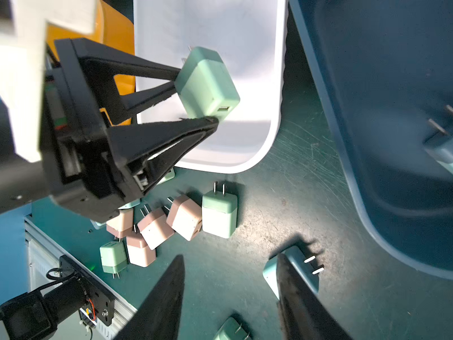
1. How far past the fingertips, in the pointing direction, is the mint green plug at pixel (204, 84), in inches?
Around 3.4 inches.
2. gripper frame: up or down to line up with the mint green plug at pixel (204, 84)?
Up.
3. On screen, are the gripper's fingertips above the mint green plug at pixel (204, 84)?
No.
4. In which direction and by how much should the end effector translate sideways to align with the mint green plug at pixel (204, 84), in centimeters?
2.1 centimeters left.
